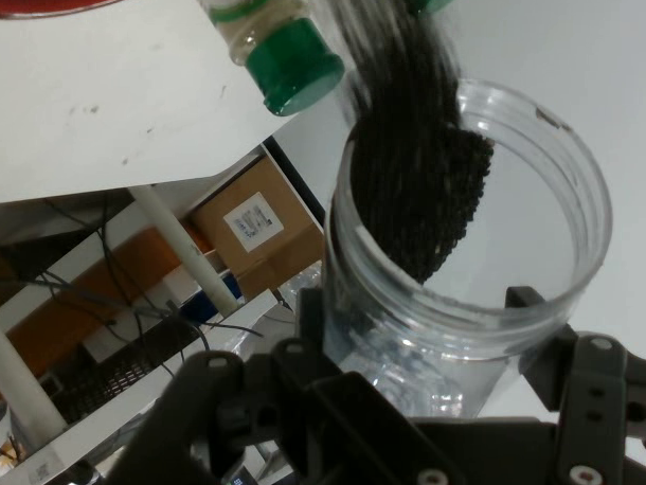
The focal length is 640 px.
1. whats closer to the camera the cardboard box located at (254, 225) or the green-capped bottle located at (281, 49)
The green-capped bottle.
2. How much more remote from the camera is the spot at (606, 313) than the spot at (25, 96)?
0.60 meters.
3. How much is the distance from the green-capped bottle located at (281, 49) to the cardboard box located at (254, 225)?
1.14 meters.
